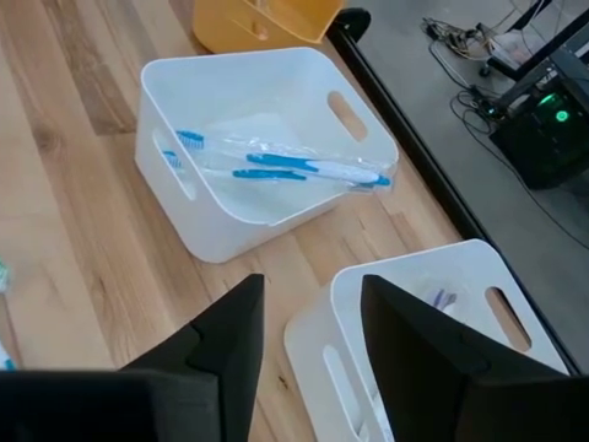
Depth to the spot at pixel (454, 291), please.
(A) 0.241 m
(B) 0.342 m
(B)
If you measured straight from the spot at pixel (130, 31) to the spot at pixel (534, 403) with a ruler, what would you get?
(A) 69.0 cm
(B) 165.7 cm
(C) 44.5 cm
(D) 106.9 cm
(C)
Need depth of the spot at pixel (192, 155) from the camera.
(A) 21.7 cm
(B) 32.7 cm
(B)
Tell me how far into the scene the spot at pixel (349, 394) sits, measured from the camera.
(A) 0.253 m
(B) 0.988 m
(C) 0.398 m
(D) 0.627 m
(A)
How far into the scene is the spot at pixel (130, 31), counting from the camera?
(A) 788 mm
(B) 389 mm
(B)
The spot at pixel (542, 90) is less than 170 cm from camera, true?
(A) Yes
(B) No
(B)
